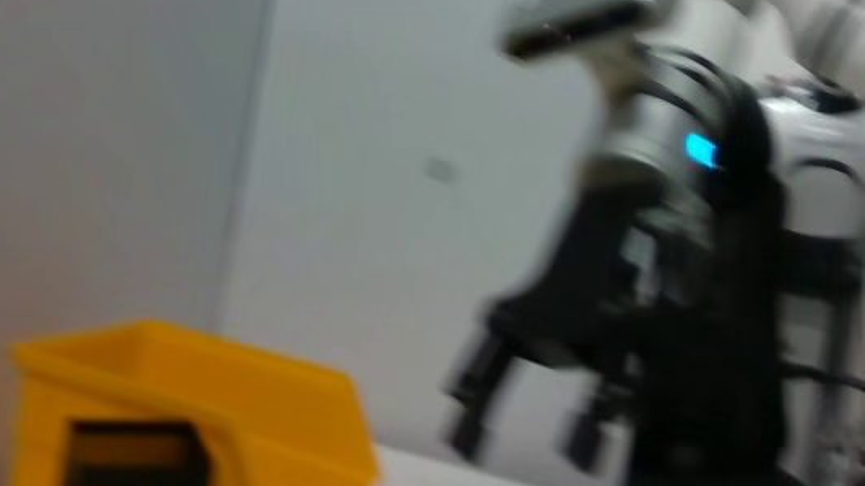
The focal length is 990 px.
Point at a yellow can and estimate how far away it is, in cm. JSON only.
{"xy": [191, 410], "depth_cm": 57.7}
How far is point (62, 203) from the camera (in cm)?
73.4
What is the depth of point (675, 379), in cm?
193.0
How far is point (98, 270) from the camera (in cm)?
78.8
